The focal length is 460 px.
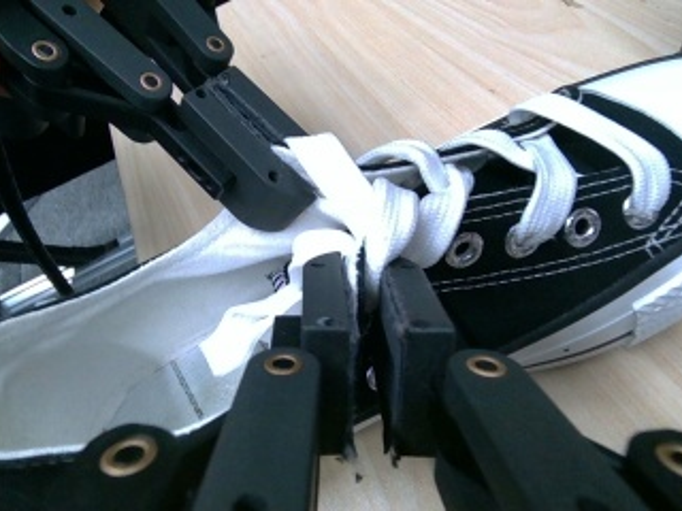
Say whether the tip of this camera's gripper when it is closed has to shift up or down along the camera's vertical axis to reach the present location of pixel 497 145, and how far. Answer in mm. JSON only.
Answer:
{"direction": "up", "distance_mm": 36}

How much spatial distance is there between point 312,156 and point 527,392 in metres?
0.081

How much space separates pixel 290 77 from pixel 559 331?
0.707 ft

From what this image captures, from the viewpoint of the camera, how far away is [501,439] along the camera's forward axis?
0.055m

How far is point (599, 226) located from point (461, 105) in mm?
120

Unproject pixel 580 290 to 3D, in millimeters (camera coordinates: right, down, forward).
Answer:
(64, 9, 129)

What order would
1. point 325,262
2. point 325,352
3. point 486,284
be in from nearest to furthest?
point 325,352, point 325,262, point 486,284

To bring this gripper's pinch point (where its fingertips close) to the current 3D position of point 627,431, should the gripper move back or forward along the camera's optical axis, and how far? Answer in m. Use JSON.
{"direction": "forward", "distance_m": 0.025}

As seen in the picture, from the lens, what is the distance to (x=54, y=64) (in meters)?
0.103

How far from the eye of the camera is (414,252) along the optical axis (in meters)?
0.104

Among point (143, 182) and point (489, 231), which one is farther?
point (143, 182)

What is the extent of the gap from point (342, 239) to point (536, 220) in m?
0.053

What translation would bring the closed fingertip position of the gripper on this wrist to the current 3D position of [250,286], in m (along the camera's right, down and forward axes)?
(-0.027, 0.002, 0.015)

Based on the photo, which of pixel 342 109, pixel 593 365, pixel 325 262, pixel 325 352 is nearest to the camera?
pixel 325 352

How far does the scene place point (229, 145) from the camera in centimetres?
11.7

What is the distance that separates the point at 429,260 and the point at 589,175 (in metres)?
0.058

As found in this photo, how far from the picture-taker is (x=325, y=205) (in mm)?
122

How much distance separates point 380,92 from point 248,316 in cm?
18.0

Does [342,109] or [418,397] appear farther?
[342,109]

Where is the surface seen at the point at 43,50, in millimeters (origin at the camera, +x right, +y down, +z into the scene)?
(-70, -49, 105)

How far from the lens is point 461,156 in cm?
13.0

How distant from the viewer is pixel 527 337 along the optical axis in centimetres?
12.4

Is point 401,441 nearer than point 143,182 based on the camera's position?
Yes

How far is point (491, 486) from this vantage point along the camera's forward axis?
0.175ft

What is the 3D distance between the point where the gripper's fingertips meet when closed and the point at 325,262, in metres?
0.020

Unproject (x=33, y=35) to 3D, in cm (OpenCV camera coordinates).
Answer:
(-7.3, -5.2, 10.5)

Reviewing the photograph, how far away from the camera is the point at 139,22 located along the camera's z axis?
134mm
